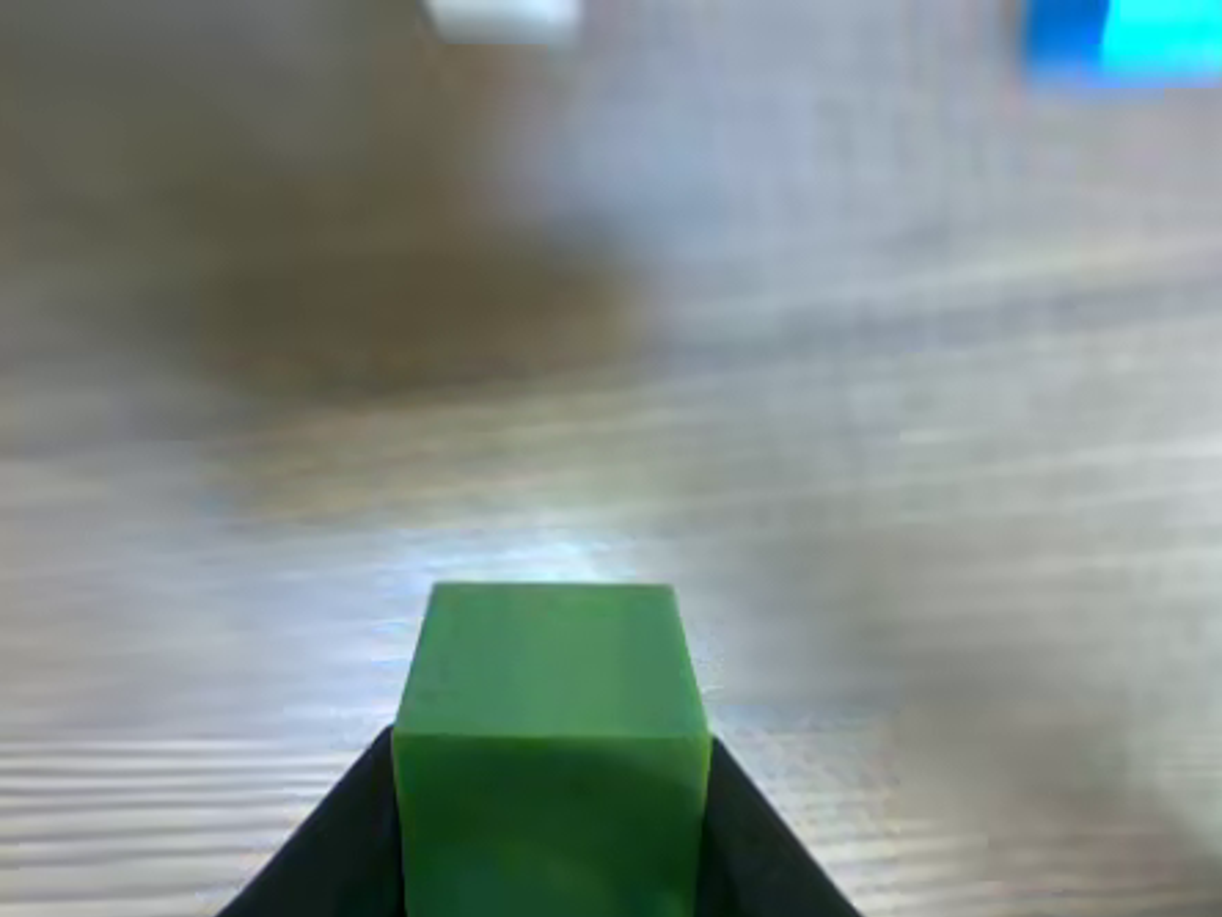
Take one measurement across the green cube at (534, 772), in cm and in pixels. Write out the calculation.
Actual size ≈ 2.7 cm
Opposite edges: (397, 772), (705, 772)
Size in pixels = 705 - 397 = 308 px
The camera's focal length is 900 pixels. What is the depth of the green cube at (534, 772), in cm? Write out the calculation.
Distance = focal length * actual size / size in pixels = 900 * 2.7 / 308 = 7.9 cm
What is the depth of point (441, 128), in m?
0.181
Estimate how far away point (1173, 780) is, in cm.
24.5
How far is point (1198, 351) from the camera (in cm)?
20.8
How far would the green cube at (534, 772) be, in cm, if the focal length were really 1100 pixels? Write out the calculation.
Distance = focal length * actual size / size in pixels = 1100 * 2.7 / 308 = 9.6 cm
